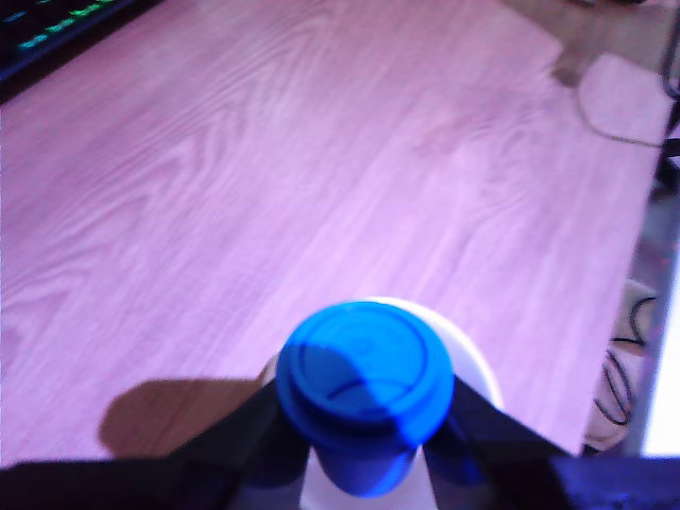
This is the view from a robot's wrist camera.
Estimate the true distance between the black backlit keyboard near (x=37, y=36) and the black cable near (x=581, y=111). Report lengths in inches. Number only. 15.5
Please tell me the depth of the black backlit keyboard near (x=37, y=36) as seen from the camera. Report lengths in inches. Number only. 12.8
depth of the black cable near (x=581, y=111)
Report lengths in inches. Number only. 14.5
